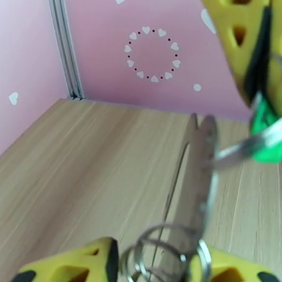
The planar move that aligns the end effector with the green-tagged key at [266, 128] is 1.0 in right and 2.3 in up.
